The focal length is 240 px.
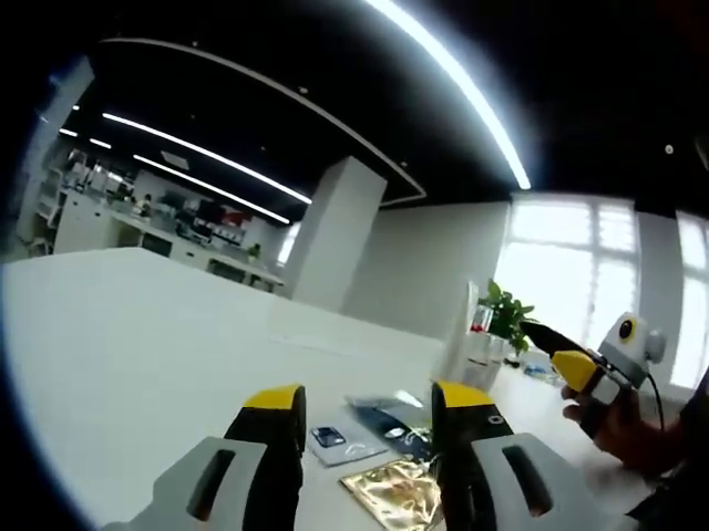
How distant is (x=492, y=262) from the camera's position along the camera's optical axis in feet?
7.968

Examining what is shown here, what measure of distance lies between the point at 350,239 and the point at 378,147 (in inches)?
48.83

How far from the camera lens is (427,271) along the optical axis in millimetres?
3095

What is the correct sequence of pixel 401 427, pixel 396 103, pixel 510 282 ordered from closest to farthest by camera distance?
pixel 401 427, pixel 396 103, pixel 510 282

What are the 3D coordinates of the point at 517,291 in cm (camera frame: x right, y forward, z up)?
(161.2, 212.1, -11.9)

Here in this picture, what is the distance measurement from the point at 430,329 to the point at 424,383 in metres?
2.503

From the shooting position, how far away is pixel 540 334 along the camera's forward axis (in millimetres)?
222

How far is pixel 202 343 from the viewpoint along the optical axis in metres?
0.222

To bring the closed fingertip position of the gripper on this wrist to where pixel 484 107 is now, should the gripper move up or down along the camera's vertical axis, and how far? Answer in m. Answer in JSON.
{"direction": "up", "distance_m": 1.417}

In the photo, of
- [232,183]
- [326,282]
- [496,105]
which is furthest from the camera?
[232,183]

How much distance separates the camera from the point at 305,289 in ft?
8.914

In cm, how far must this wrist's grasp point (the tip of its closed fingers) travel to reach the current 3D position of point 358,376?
23.1

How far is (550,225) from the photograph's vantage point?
1987 millimetres

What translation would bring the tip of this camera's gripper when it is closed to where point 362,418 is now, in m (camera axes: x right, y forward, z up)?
(0.000, 0.076, -0.084)

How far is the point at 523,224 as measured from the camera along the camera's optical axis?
225.6 cm

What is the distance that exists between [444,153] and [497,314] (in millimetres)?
2290

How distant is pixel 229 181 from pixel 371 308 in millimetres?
4339

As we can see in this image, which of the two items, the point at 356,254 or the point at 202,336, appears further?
the point at 356,254

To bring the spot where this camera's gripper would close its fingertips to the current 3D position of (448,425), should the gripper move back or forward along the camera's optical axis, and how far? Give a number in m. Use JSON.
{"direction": "back", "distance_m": 0.057}

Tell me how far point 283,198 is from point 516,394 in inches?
218.98

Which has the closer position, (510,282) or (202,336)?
(202,336)

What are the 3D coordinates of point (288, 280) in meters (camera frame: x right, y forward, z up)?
(-0.964, 2.833, -0.002)

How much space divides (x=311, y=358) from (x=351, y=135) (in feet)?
9.222

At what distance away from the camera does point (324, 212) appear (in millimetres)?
2742

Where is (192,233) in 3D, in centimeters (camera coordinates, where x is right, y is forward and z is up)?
(-369.1, 393.6, 98.7)

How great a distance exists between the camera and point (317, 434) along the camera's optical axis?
0.507 feet

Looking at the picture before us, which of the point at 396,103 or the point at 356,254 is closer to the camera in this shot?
the point at 396,103
